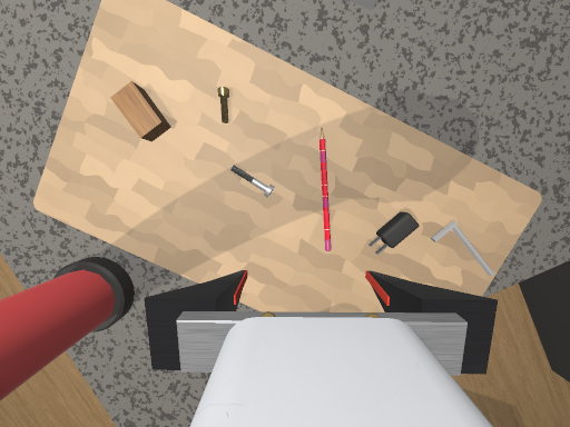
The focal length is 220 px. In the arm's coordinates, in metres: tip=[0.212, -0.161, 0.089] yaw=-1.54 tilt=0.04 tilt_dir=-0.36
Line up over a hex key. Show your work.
Hex key: pixel (465, 242)
Where the gripper would land: (295, 229)
Gap right in the image ≈ 0.206 m
Gap up in the image ≈ -0.016 m
Image right, in the arm's axes = (cos(yaw), sin(yaw)) = (cos(-1.54), sin(-1.54)) = (0.031, -1.000)
Image up, in the arm's axes = (-sin(yaw), cos(yaw)) = (1.000, 0.031)
Move = gap right · image right + gap up · image up = 0.206 · (0.031, -1.000) + (-0.016) · (1.000, 0.031) = (-0.010, -0.206) m
New position = tip + move = (0.212, -0.161) + (-0.010, -0.206) = (0.202, -0.367) m
Length of the move = √((-0.010)² + (-0.206)²) = 0.206 m
Lined up already (within 0.02 m)? 0.206 ≥ 0.02, so no
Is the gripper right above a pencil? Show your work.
Pencil: pixel (325, 191)
Where the gripper would land: (295, 229)
Gap right in the image ≈ 0.034 m
Gap up in the image ≈ 0.046 m
Image right, in the arm's axes = (cos(yaw), sin(yaw)) = (cos(-1.54), sin(-1.54)) = (0.031, -1.000)
Image up, in the arm's axes = (-sin(yaw), cos(yaw)) = (1.000, 0.031)
Move = gap right · image right + gap up · image up = 0.034 · (0.031, -1.000) + 0.046 · (1.000, 0.031) = (0.047, -0.033) m
New position = tip + move = (0.212, -0.161) + (0.047, -0.033) = (0.259, -0.194) m
Length of the move = √(0.047² + (-0.033)²) = 0.057 m
Lined up (within 0.02 m)? 0.057 ≥ 0.02, so no
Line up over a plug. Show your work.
Plug: pixel (395, 230)
Where the gripper would land: (295, 229)
Gap right in the image ≈ 0.112 m
Gap up in the image ≈ 0.003 m
Image right, in the arm's axes = (cos(yaw), sin(yaw)) = (cos(-1.54), sin(-1.54)) = (0.031, -1.000)
Image up, in the arm's axes = (-sin(yaw), cos(yaw)) = (1.000, 0.031)
Move = gap right · image right + gap up · image up = 0.112 · (0.031, -1.000) + 0.003 · (1.000, 0.031) = (0.006, -0.112) m
New position = tip + move = (0.212, -0.161) + (0.006, -0.112) = (0.218, -0.273) m
Length of the move = √(0.006² + (-0.112)²) = 0.112 m
Lined up already (within 0.02 m)? 0.112 ≥ 0.02, so no
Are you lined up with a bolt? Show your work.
Bolt: pixel (253, 180)
Where the gripper would land: (295, 229)
Gap right in the image ≈ -0.049 m
Gap up in the image ≈ 0.059 m
Image right, in the arm's axes = (cos(yaw), sin(yaw)) = (cos(-1.54), sin(-1.54)) = (0.031, -1.000)
Image up, in the arm's axes = (-sin(yaw), cos(yaw)) = (1.000, 0.031)
Move = gap right · image right + gap up · image up = -0.049 · (0.031, -1.000) + 0.059 · (1.000, 0.031) = (0.057, 0.051) m
New position = tip + move = (0.212, -0.161) + (0.057, 0.051) = (0.269, -0.110) m
Length of the move = √(0.057² + 0.051²) = 0.076 m
Lined up (within 0.02 m)? 0.076 ≥ 0.02, so no
